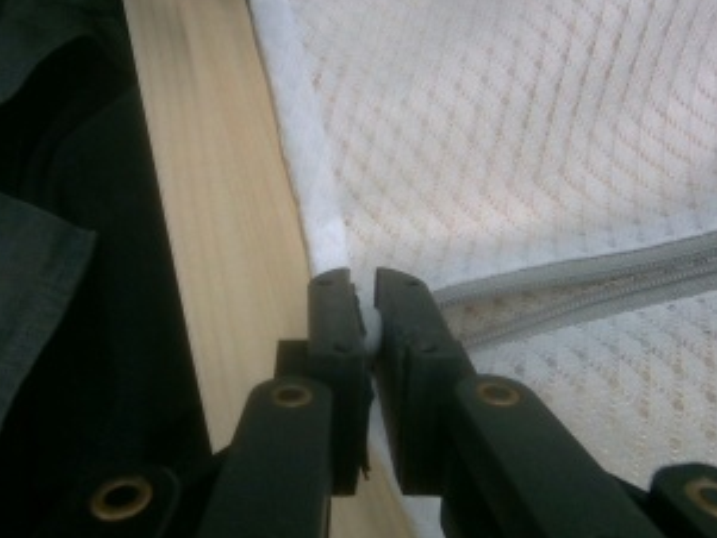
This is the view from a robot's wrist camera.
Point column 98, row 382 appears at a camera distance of 17.4 cm.
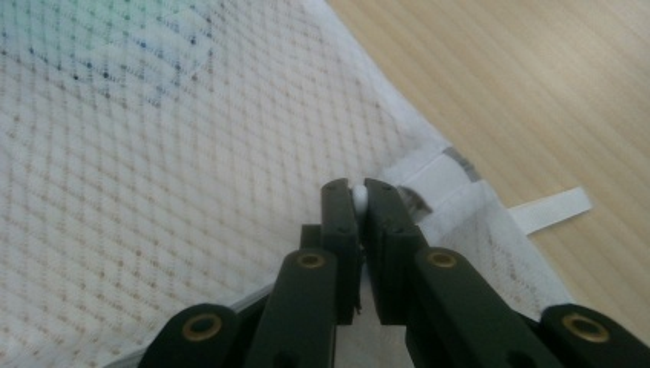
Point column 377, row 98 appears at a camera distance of 14.8 cm.
